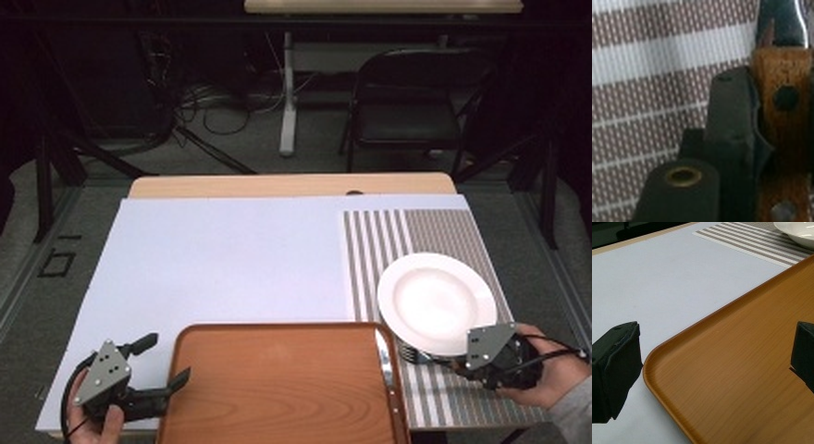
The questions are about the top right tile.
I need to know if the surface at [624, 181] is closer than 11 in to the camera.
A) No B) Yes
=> B)
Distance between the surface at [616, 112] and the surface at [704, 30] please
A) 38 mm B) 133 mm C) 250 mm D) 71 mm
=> A)
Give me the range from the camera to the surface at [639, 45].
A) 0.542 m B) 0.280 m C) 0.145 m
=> C)
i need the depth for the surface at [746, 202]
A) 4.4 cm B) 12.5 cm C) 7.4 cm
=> C)
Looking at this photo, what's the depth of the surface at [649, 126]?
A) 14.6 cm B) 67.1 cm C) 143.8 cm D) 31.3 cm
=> A)
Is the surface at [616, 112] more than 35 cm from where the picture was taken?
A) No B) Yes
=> A)
